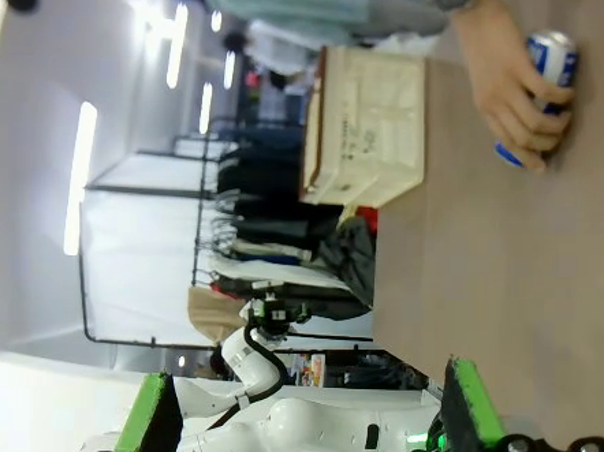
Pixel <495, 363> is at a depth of 22 inches.
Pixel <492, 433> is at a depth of 4 inches.
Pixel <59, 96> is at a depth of 101 inches.
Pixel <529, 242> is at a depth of 20 inches.
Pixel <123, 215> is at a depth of 89 inches.
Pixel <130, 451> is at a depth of 4 inches.
